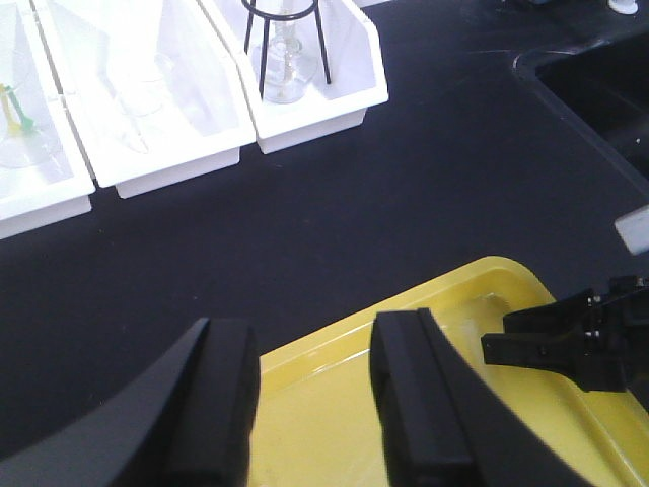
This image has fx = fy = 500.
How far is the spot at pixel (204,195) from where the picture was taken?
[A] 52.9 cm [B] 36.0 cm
A
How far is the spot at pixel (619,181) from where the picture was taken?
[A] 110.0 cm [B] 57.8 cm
B
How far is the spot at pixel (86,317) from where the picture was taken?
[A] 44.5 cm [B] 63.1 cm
A
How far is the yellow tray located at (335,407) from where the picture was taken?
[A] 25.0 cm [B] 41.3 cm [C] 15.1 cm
B
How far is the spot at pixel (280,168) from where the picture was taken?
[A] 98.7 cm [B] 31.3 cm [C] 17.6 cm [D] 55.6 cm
D
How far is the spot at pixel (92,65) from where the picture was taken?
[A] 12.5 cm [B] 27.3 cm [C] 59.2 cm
C
